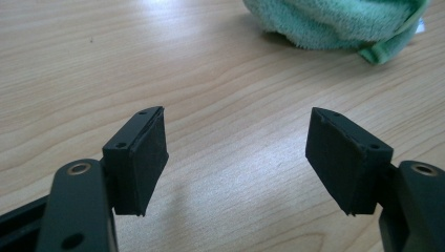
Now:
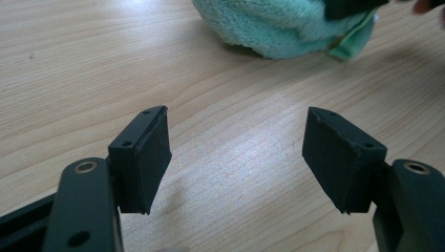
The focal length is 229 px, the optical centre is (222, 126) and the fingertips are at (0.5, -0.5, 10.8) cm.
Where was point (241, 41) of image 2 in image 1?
[277, 27]
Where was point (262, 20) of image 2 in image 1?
[298, 9]
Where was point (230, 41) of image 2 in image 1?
[266, 27]
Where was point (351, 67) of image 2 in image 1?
[378, 67]
